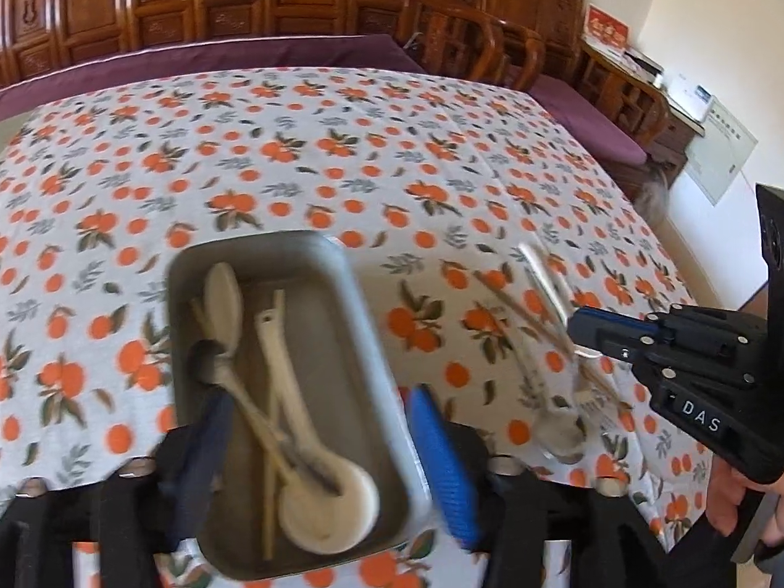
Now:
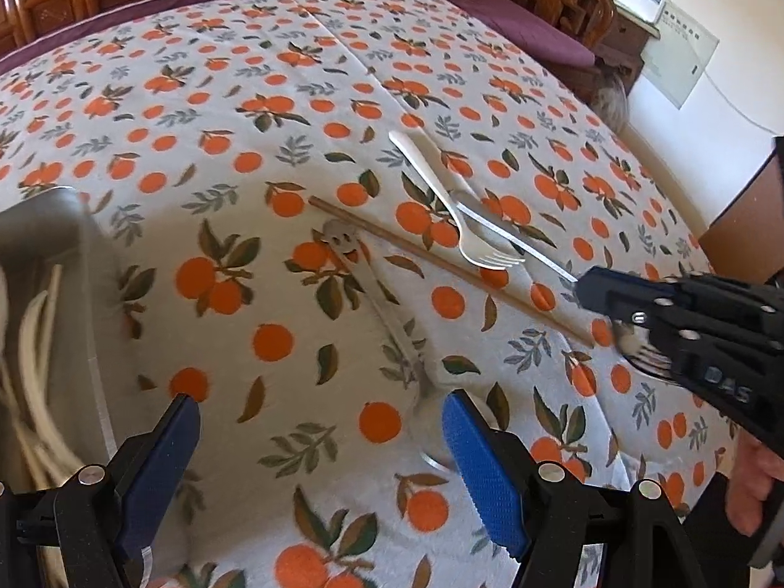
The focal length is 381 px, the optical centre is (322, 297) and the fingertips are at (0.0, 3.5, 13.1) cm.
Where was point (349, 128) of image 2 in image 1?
[488, 225]
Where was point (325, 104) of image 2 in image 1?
[469, 200]
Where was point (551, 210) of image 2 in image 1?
[614, 305]
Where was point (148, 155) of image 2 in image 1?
[341, 213]
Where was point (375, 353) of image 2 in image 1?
[516, 388]
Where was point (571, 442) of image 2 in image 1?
[619, 459]
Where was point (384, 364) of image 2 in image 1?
[521, 396]
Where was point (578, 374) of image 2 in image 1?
[625, 417]
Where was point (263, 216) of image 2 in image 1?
[442, 285]
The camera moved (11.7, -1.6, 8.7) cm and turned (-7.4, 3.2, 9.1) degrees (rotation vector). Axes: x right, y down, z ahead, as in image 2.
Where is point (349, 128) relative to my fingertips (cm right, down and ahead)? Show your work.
Match in image 1: (488, 225)
Lens distortion: too large to triangulate
Depth ≈ 28.0 cm
Right of the camera ≈ 2.1 cm
Down from the camera ≈ -13.5 cm
From the fingertips = (right, down, depth) − fingertips = (2.1, -13.5, 28.0) − (0.0, 3.5, 13.1) = (2.1, -17.0, 14.9) cm
Is that point where the fingertips would close? no
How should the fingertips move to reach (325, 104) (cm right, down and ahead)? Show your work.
Match in image 1: (469, 200)
Lens distortion: too large to triangulate
Depth ≈ 29.6 cm
Right of the camera ≈ 0.3 cm
Down from the camera ≈ -16.6 cm
From the fingertips = (right, down, depth) − fingertips = (0.3, -16.6, 29.6) − (0.0, 3.5, 13.1) = (0.3, -20.1, 16.5) cm
Is that point where the fingertips would close? no
